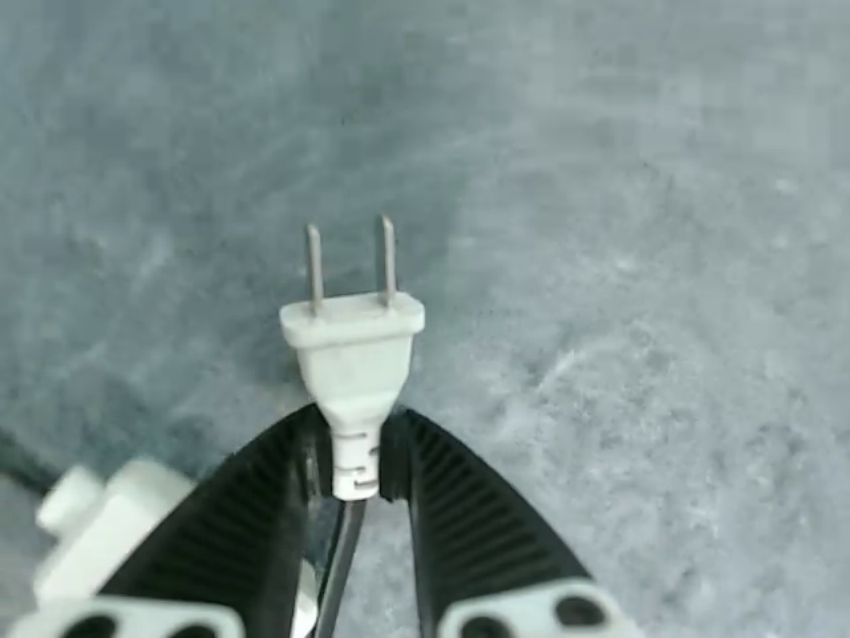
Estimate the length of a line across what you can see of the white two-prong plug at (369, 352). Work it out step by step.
True span ≈ 2.2 cm
Endpoints: (302, 373), (413, 339)
Apparent span = √((413 − 302)² + (373 − 339)²) = 116 px
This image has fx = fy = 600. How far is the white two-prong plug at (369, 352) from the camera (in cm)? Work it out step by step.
Distance = focal length × true span ÷ apparent span = 600 × 2.2 ÷ 116 = 11.4 cm
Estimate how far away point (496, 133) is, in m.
0.15
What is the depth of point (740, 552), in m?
0.16
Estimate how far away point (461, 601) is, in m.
0.08
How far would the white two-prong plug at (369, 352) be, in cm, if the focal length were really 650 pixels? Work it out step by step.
Distance = focal length × true span ÷ apparent span = 650 × 2.2 ÷ 116 = 12.3 cm
